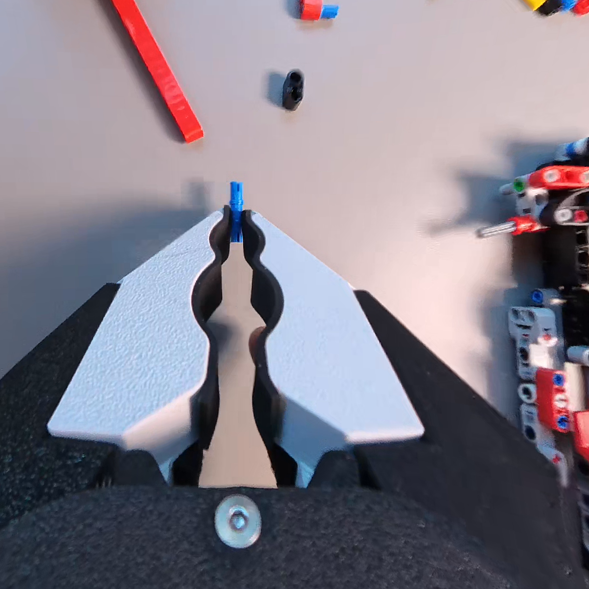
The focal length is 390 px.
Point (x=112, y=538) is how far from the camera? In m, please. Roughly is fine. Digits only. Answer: 0.05
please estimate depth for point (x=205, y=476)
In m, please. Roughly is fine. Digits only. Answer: 0.16
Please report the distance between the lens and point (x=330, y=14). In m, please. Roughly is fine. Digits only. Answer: 0.16
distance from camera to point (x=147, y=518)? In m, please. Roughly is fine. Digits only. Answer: 0.05
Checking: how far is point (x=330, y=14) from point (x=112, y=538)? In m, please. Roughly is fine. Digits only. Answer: 0.20
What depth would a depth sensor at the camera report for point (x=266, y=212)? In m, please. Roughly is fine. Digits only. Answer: 0.16
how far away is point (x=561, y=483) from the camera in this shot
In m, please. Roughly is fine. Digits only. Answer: 0.18
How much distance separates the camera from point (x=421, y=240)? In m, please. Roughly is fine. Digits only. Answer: 0.18
